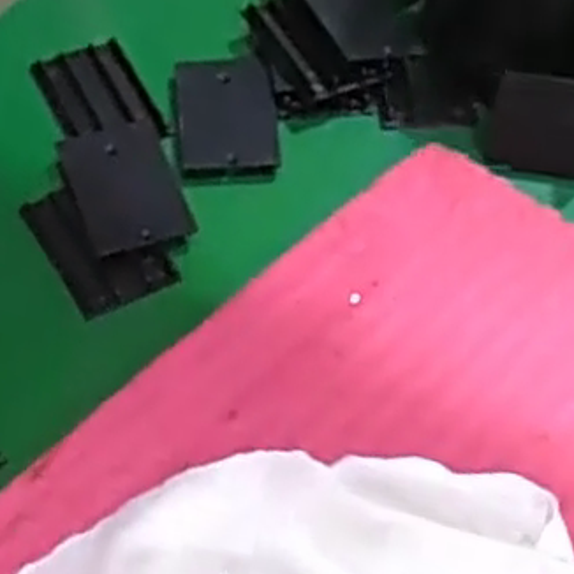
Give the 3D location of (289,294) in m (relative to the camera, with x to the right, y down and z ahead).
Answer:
(0.001, 0.003, 0.375)

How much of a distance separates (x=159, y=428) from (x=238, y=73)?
15.9 centimetres

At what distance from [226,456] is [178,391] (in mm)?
29

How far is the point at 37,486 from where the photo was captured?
0.330 meters

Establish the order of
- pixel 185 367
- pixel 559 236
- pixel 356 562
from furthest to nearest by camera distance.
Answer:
1. pixel 559 236
2. pixel 185 367
3. pixel 356 562

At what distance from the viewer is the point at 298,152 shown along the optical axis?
1.399ft

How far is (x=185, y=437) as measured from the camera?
13.39 inches

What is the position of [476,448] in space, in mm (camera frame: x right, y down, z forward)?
(57, 49, 347)

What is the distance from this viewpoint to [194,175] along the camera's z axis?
16.10 inches

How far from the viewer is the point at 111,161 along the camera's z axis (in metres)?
0.408

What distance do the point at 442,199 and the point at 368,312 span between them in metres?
0.056

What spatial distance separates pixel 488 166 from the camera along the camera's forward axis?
0.423 meters

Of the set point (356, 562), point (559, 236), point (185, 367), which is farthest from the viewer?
point (559, 236)

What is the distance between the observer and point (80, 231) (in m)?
0.394

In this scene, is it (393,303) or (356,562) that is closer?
(356,562)

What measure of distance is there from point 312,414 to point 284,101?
0.453ft

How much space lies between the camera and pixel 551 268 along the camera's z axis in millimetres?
392

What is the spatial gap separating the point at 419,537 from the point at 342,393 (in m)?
0.057

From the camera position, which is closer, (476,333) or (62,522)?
(62,522)

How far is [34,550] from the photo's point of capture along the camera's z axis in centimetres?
31.6

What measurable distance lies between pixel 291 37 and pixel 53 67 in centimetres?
8.9

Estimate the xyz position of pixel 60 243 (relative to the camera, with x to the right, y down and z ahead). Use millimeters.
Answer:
(-77, -14, 392)

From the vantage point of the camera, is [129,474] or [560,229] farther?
[560,229]
